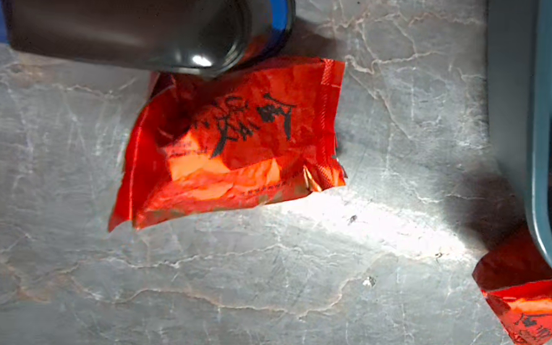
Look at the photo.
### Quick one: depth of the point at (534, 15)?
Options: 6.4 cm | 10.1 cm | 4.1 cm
10.1 cm

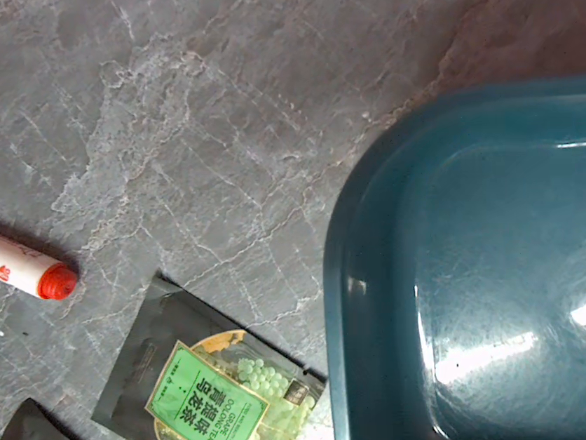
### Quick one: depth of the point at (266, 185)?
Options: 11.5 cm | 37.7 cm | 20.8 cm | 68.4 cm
20.8 cm

